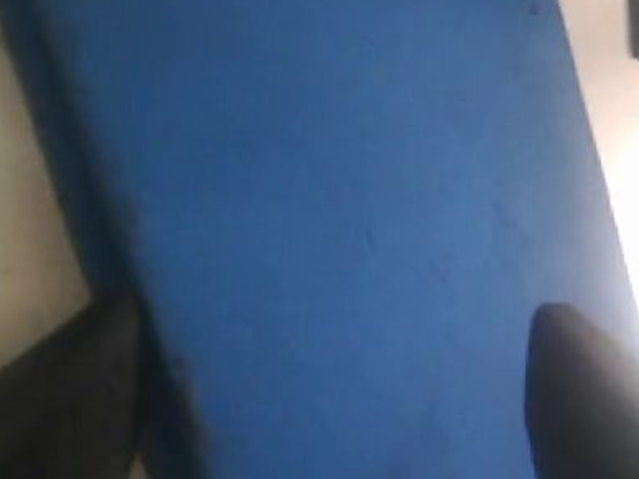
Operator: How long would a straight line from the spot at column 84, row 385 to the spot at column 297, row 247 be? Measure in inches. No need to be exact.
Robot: 2 in
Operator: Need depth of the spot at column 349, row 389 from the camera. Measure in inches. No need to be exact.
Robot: 5 in
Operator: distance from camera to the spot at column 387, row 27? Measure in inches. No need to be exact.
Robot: 6 in
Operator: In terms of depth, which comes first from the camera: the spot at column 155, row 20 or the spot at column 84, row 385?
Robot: The spot at column 84, row 385
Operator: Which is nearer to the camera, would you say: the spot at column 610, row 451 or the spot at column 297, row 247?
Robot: The spot at column 610, row 451
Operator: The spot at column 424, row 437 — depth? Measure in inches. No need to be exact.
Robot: 6 in
